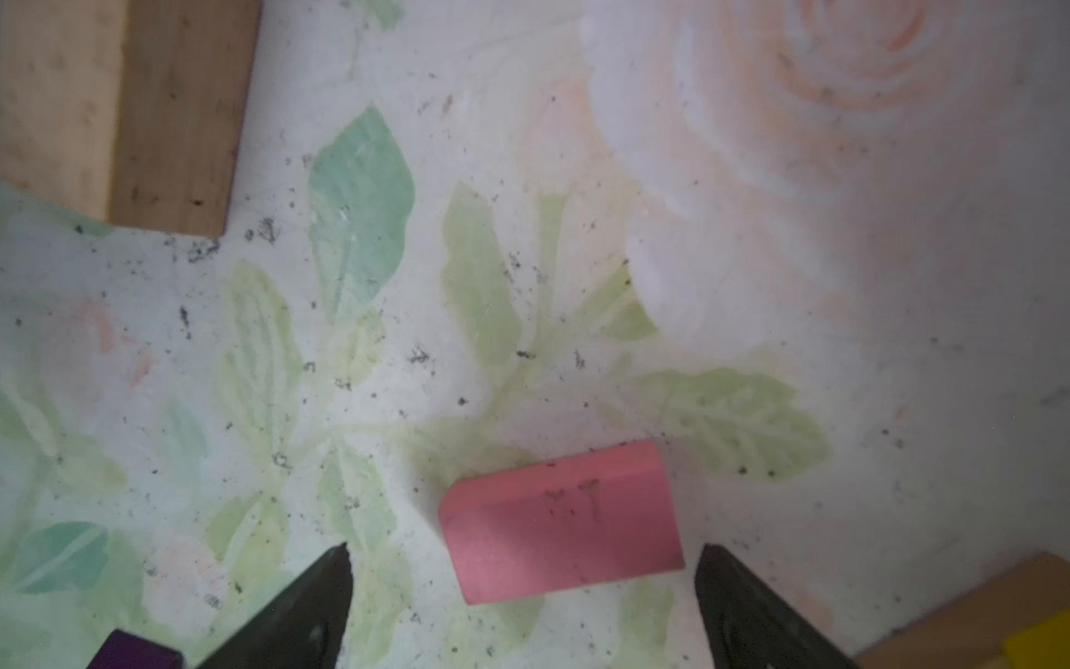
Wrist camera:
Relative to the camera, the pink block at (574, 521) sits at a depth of 9.7 centimeters.
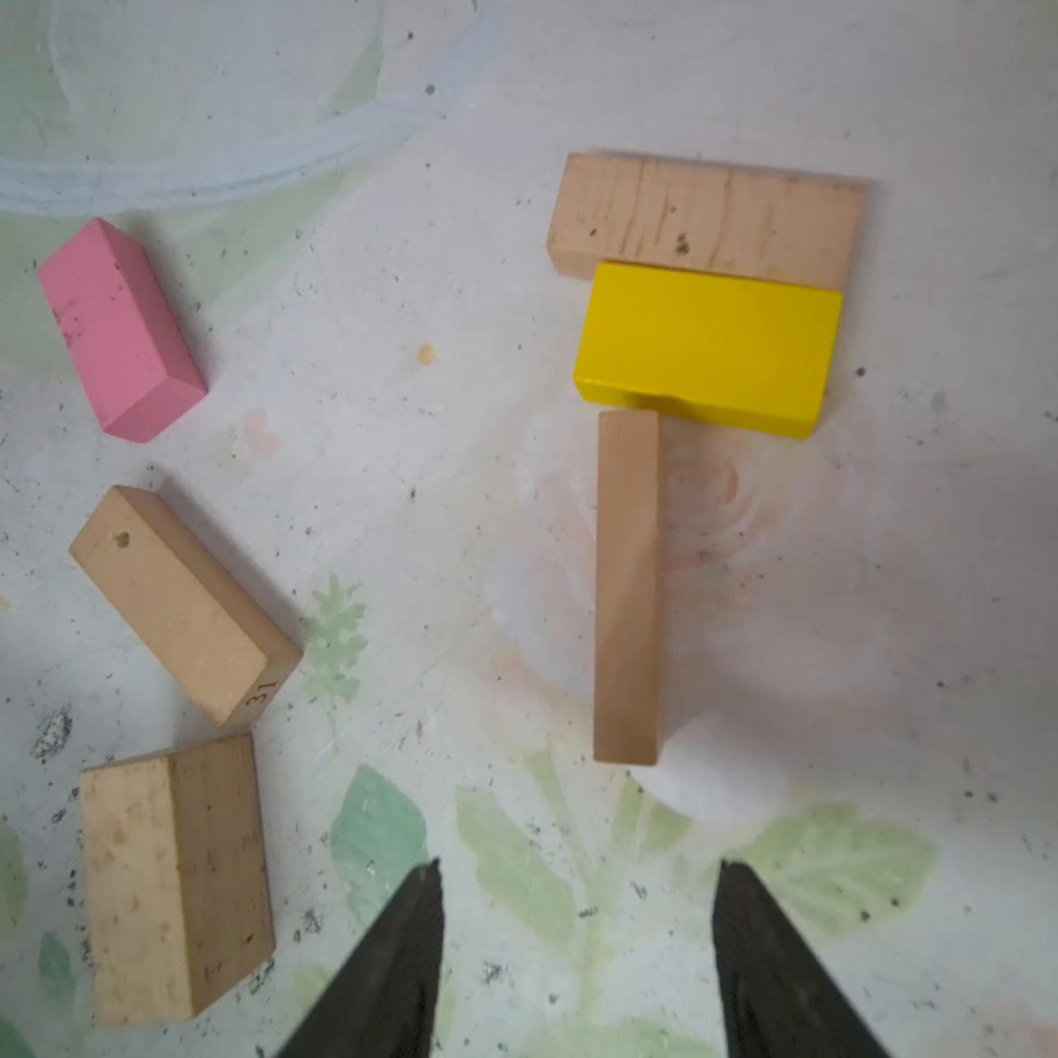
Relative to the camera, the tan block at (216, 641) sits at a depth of 16.5 centimeters.
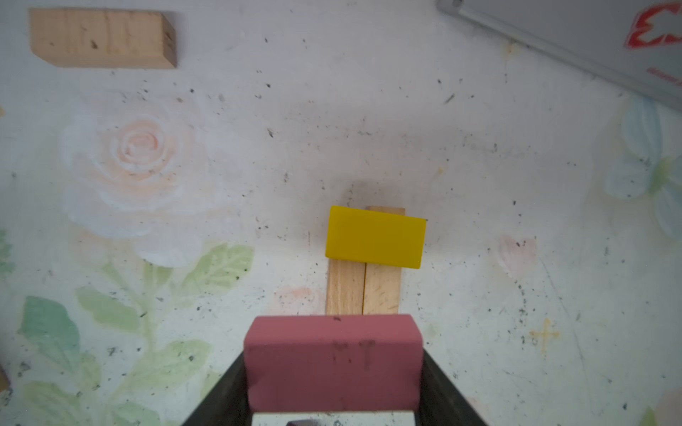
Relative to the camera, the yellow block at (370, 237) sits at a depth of 14.6 centimeters.
